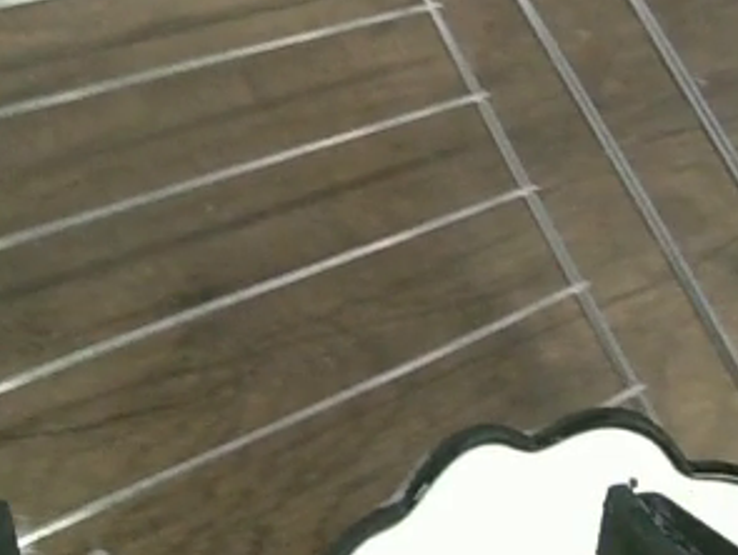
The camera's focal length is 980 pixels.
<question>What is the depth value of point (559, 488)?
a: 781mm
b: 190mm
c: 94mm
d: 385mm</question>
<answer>b</answer>
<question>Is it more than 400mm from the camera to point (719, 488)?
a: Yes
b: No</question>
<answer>b</answer>
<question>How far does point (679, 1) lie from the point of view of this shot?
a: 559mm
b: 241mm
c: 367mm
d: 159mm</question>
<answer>c</answer>
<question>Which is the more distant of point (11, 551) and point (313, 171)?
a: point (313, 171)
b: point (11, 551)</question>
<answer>a</answer>
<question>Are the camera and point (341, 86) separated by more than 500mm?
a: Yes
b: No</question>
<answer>b</answer>
